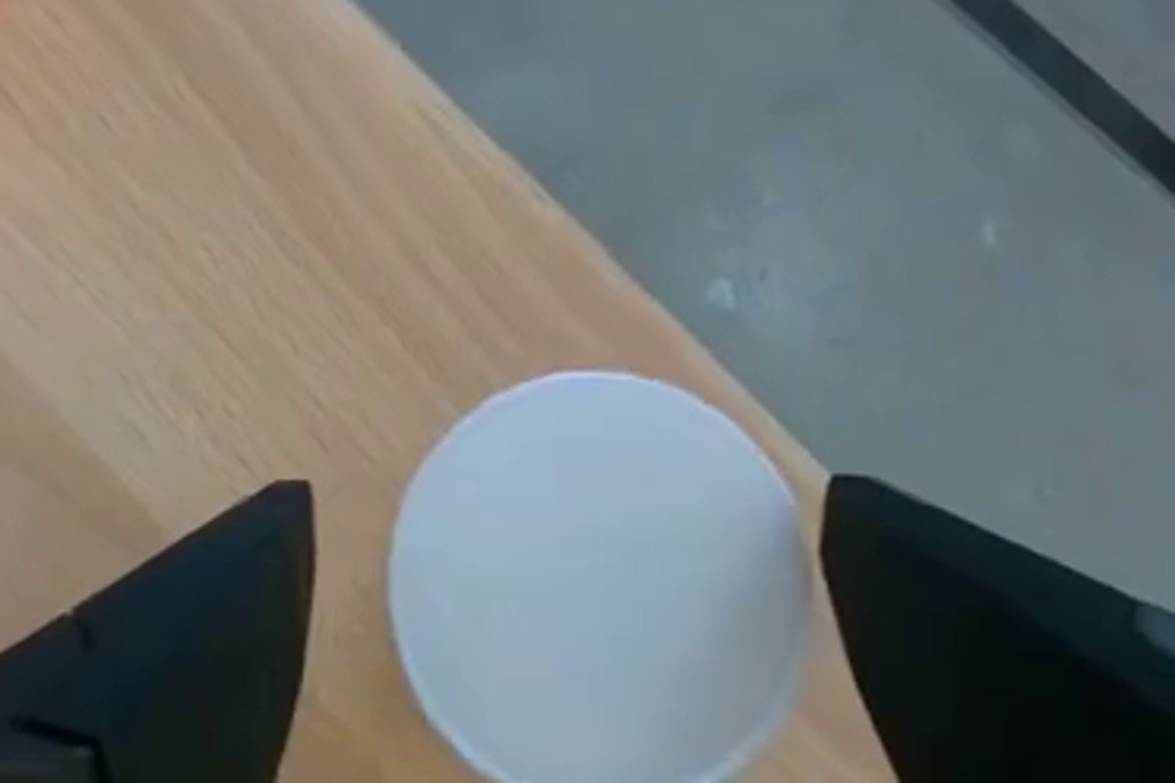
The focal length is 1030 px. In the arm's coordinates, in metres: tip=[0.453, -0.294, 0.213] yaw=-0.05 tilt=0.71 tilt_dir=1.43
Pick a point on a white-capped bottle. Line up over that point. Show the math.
White-capped bottle: pixel (595, 585)
Going straight down, the gripper lands at: (592, 539)
Offset right in the image ≈ 0.000 m
Offset up in the image ≈ -0.005 m
Image right, in the arm's axes = (cos(yaw), sin(yaw)) = (cos(-0.05), sin(-0.05)) = (0.999, -0.050)
Image up, in the arm's axes = (-sin(yaw), cos(yaw)) = (0.050, 0.999)
Move = offset right × image right + offset up × image up = 0.000 × (0.999, -0.050) + (-0.005) × (0.050, 0.999) = (0.000, -0.005) m
New position = tip + move = (0.453, -0.294) + (0.000, -0.005) = (0.453, -0.299) m
Distance to move = √(0.000² + (-0.005)²) = 0.005 m
Lined up before moving (within 0.02 m)? 0.005 < 0.02, so yes
